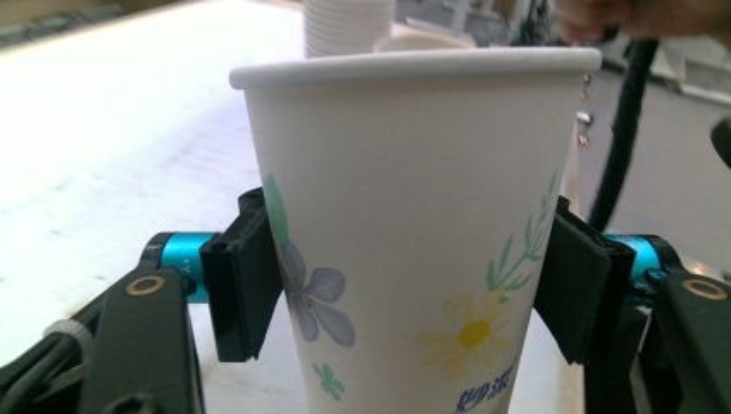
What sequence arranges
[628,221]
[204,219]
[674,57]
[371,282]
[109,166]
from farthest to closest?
[674,57], [628,221], [109,166], [204,219], [371,282]

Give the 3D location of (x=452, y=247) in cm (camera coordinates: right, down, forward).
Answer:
(1.5, 0.7, 6.3)

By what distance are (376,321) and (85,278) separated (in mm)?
181

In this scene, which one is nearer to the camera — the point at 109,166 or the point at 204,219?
the point at 204,219

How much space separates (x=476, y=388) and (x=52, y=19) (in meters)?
2.853

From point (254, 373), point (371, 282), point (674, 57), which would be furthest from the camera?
point (674, 57)

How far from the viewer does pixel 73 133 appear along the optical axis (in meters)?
0.271

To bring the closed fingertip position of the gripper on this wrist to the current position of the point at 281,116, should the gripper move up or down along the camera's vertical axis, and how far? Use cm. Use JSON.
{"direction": "up", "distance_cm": 2.2}

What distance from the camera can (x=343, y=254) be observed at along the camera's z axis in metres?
0.066

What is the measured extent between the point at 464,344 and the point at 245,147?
0.244 metres

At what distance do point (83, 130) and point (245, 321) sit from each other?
11.21 inches

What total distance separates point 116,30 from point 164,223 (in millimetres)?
342

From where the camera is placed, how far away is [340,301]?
71 mm

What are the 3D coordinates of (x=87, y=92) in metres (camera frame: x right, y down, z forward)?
(-0.237, -0.097, 0.316)

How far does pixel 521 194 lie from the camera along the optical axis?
2.49 inches

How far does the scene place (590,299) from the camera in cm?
7.2

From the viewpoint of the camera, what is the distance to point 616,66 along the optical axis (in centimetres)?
234.1

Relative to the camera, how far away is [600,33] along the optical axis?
24.3cm

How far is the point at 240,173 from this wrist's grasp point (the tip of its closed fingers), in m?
0.173

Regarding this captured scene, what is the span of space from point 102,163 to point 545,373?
29.1cm

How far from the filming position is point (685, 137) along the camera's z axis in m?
1.761

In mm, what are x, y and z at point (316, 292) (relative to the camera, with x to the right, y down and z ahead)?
(-10, 17, 73)

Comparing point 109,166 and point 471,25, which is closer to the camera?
point 109,166

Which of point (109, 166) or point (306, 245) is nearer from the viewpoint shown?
point (306, 245)

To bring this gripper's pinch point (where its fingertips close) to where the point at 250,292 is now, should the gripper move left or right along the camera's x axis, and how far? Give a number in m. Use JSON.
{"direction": "left", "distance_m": 0.033}

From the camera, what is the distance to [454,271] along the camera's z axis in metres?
0.065

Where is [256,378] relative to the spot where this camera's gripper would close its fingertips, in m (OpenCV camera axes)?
(-0.056, 0.065, 0.043)
